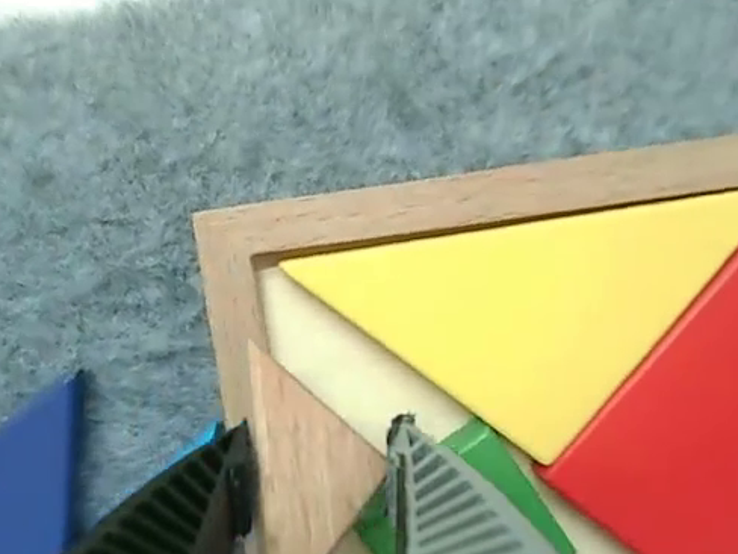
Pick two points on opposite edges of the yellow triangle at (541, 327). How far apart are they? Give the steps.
Actual size ≈ 4.7 cm
Endpoints: (525, 222), (560, 451)
Size in pixels = sqrt((560 - 525)^2 + (451 - 222)^2) = 232 px
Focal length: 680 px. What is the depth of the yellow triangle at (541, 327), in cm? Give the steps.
Depth = focal length * actual size / size in pixels = 680 * 4.7 / 232 = 13.8 cm
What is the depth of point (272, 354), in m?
0.145
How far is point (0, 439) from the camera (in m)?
0.142
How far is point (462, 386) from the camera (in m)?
0.137
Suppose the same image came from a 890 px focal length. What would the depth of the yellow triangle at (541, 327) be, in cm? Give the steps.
Depth = focal length * actual size / size in pixels = 890 * 4.7 / 232 = 18.0 cm
